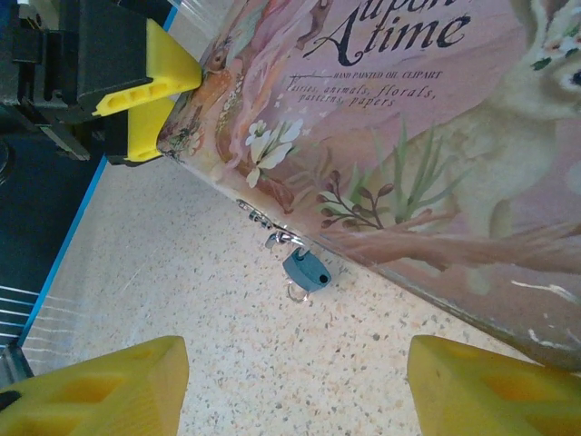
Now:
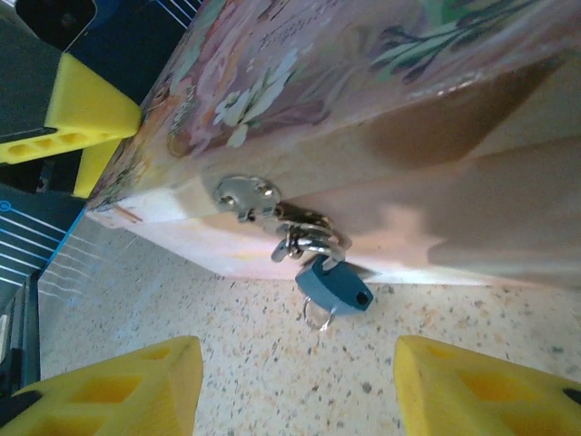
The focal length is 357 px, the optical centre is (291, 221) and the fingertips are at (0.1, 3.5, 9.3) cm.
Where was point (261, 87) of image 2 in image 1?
[276, 140]
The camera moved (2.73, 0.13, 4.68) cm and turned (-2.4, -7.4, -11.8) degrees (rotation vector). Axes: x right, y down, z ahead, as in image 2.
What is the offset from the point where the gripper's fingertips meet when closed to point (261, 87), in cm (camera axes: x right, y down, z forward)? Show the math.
Same point in image 1: (276, 140)
Lens distortion: small
Without the rotation = (276, 140) rotated by (2.4, 7.4, 11.8) degrees = (341, 127)
Parallax in x = 341 - 261 = 80 px
Pixels from centre = 341 - 291 = 50 px
Depth = (focal length * move right - pixels from centre * move ahead) / parallax = (357 * 2.73 - 50 * 4.68) / 80 = (974.61 - 234) / 80 = 740.61 / 80 = 9.3 cm
Right of the camera = (x - centre x) * depth / focal length = (261 - 291) * 9.3 / 357 = -0.8 cm
Down from the camera = (y - centre y) * depth / focal length = (87 - 221) * 9.3 / 357 = -3.5 cm
Offset = (right, down, depth) - fingertips = (-0.8, -3.5, 9.3) - (0.1, 3.5, 9.3) = (-0.9, -7.0, 0.0) cm
Between the fingers? no
